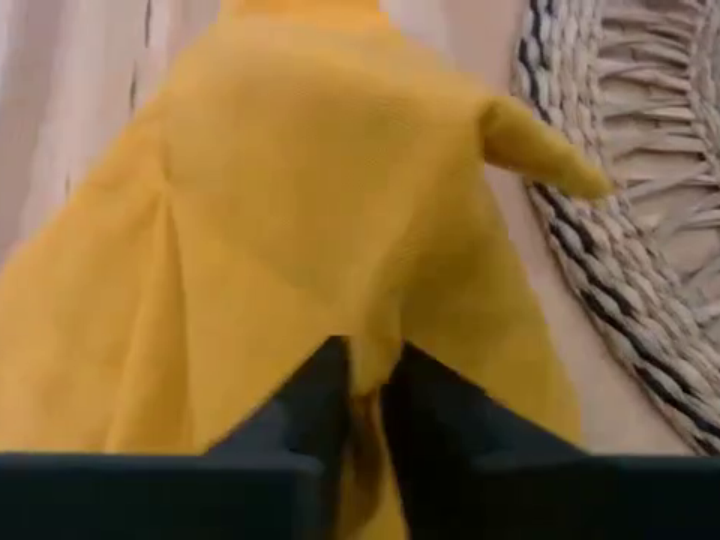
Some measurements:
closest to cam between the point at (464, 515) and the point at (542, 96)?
The point at (464, 515)
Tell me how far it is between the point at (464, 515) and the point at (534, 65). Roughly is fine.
19cm
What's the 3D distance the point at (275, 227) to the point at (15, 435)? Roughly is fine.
13cm
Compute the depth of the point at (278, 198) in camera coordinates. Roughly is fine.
13cm
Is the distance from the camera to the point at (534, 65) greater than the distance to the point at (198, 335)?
Yes
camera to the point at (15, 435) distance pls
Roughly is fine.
17cm
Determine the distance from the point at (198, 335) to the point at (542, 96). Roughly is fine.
16cm
